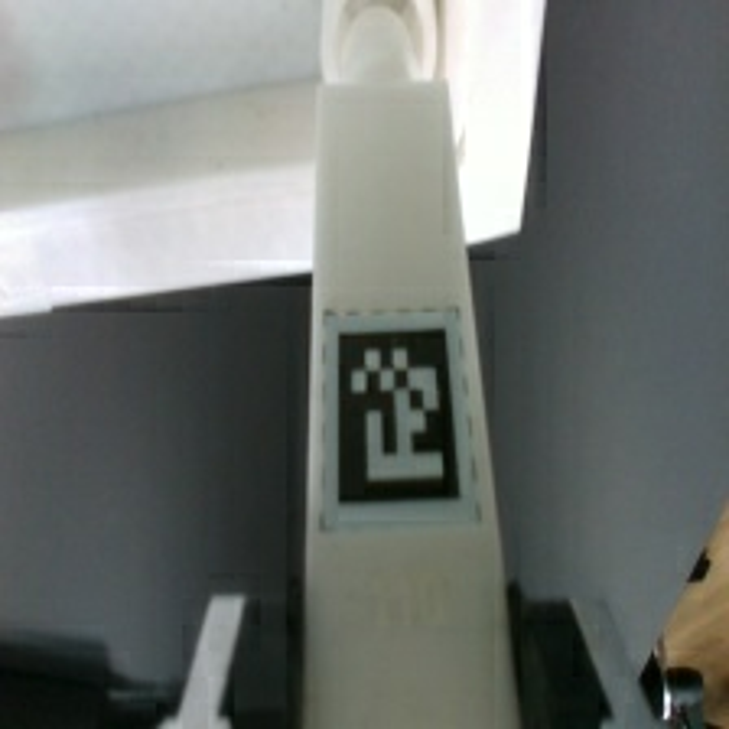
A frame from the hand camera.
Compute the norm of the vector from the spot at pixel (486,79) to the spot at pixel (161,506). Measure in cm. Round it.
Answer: About 24 cm.
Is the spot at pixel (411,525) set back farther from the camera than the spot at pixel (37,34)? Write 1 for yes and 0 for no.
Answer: 0
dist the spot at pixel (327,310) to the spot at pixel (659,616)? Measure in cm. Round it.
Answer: About 40 cm.
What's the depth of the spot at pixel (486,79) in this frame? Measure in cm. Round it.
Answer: About 15 cm.
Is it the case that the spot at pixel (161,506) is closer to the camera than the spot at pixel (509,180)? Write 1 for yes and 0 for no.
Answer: 0
